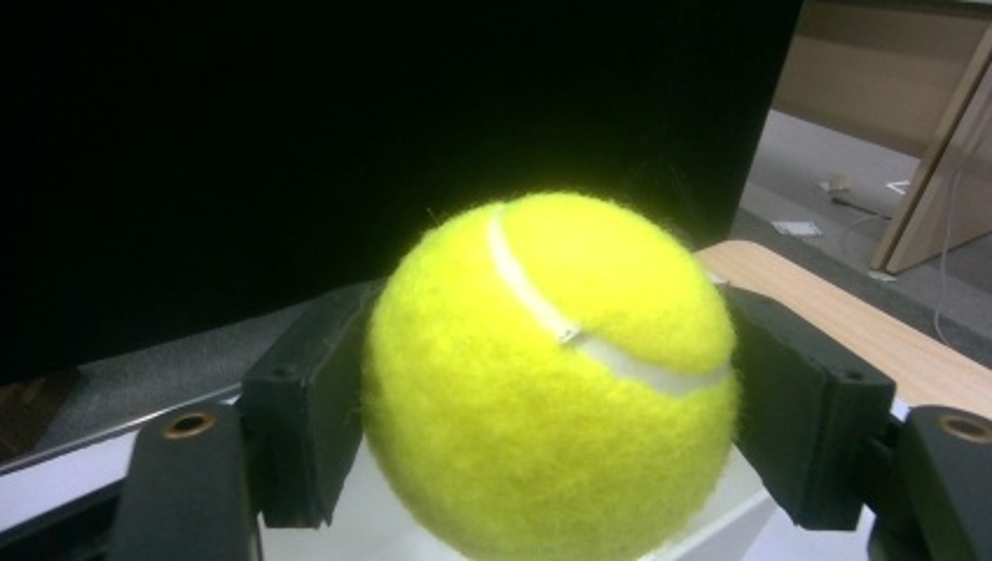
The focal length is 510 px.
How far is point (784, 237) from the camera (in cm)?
167.3
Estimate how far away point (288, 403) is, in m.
0.07
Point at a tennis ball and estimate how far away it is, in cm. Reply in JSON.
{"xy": [550, 386], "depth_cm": 6.9}
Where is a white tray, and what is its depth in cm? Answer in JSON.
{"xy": [738, 515], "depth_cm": 14.8}
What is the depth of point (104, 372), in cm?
120.4
